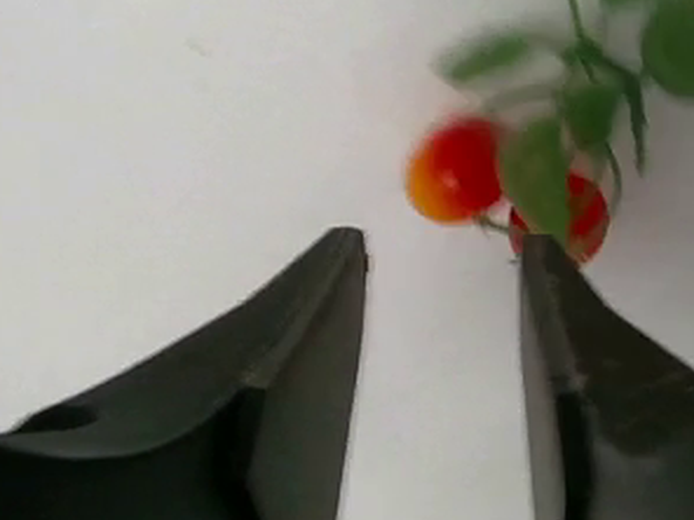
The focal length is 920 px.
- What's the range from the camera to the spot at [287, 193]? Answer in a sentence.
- The camera depth at the spot at [287, 193] is 10.3 inches.
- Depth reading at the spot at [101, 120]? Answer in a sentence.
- The camera sees the spot at [101, 120] at a depth of 10.5 inches.
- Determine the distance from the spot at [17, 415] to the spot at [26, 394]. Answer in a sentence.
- The estimated distance from the spot at [26, 394] to the spot at [17, 415] is 0.6 inches.
